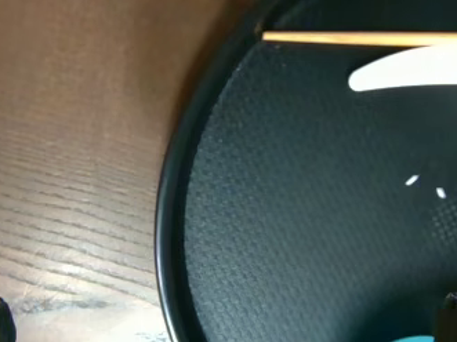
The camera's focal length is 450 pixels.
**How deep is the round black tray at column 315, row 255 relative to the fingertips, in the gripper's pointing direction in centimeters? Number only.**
14.5

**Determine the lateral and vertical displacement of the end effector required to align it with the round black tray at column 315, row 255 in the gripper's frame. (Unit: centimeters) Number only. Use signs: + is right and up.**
5.4, -9.7

